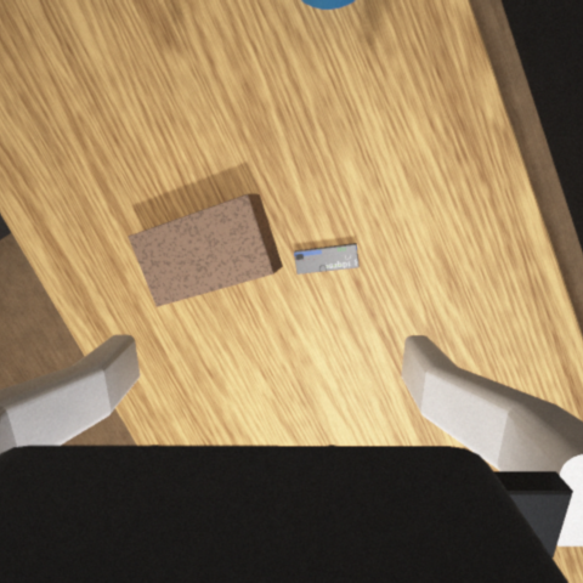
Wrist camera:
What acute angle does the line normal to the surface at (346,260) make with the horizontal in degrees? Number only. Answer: 90
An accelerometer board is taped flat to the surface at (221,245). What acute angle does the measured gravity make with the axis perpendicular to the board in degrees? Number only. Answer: 0
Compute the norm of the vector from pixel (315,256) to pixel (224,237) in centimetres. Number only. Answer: 8.7
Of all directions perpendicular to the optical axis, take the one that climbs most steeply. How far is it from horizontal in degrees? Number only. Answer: 19
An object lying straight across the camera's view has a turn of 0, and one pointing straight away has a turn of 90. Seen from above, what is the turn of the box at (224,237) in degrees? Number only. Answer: 18
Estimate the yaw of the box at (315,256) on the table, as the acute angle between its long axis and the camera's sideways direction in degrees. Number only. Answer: 9
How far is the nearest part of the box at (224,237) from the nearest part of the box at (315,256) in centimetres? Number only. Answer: 1.5
